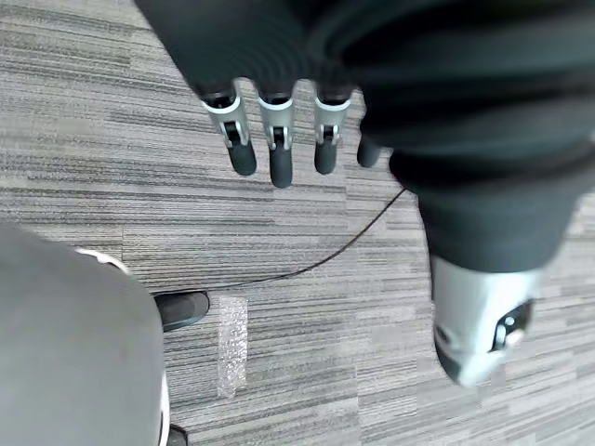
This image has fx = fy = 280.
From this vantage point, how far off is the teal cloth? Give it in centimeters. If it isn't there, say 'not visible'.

not visible

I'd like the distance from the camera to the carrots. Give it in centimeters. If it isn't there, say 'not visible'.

not visible

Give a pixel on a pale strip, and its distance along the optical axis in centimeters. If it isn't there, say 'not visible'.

(231,346), 57.9 cm

